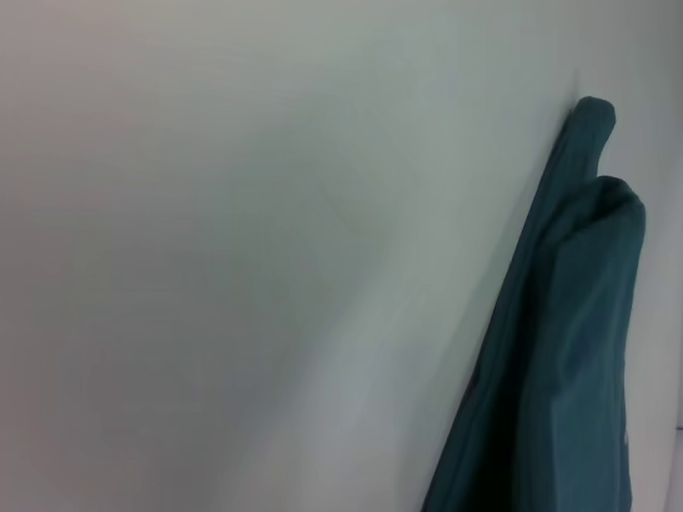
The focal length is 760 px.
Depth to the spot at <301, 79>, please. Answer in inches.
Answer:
5.2
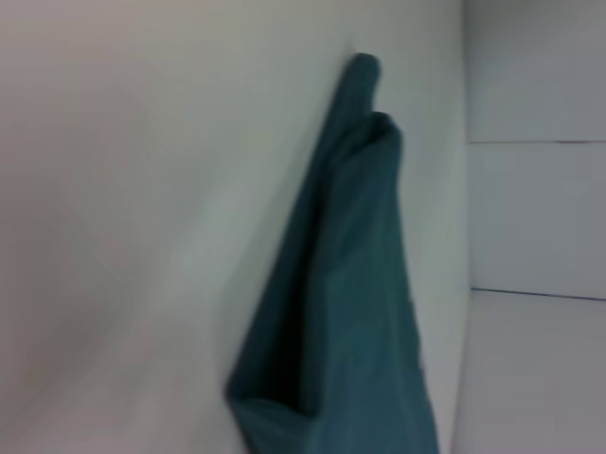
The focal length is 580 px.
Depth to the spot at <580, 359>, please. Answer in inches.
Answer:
43.6
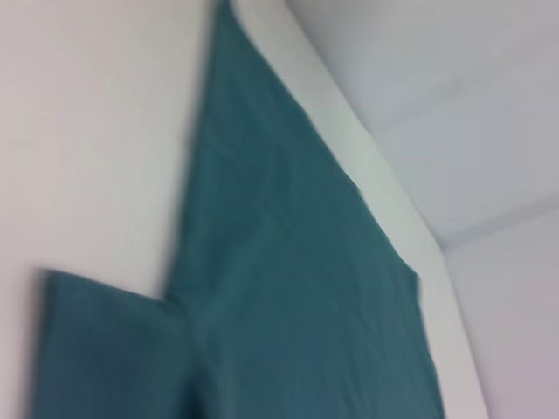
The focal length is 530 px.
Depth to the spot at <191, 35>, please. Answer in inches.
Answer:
19.6
